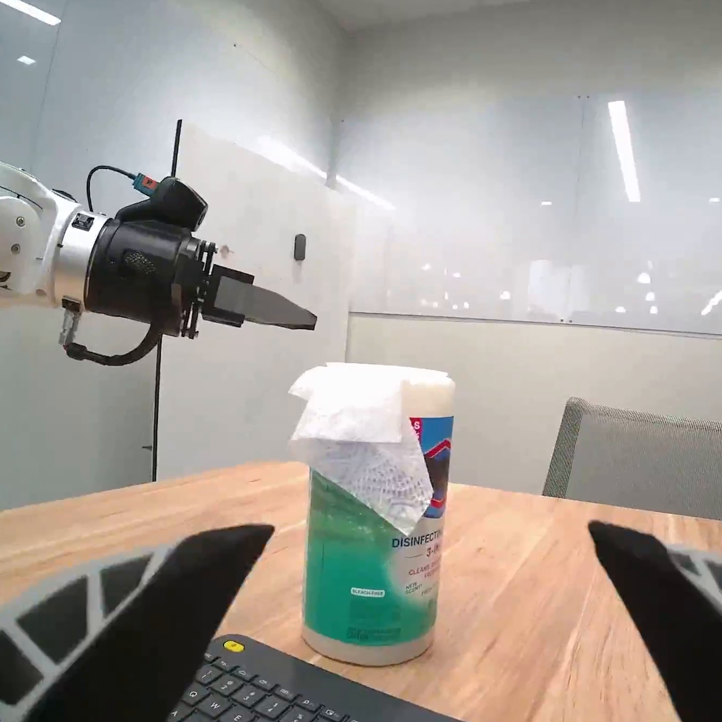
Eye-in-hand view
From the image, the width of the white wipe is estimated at 7.5 cm.
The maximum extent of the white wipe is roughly 10.5 cm.
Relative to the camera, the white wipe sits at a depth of 33.6 cm.
